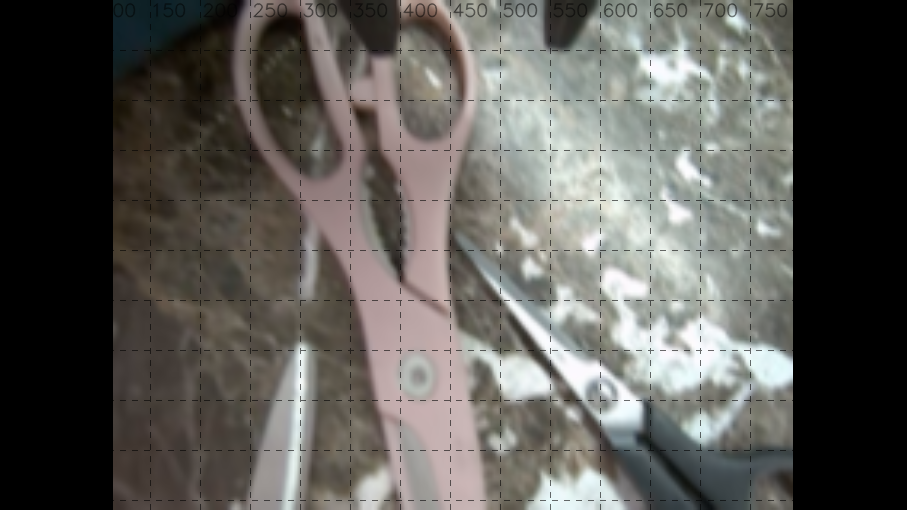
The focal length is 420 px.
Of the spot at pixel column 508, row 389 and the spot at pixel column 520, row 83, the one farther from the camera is the spot at pixel column 520, row 83.
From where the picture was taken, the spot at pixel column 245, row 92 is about 0.137 meters away.
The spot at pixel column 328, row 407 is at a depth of 0.124 meters.
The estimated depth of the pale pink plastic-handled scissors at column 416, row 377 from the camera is 0.117 meters.
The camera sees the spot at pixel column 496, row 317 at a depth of 0.129 meters.
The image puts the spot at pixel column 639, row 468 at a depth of 0.113 meters.
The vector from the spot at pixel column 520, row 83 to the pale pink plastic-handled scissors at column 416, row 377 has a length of 0.097 meters.
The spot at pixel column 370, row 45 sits 0.090 meters from the camera.
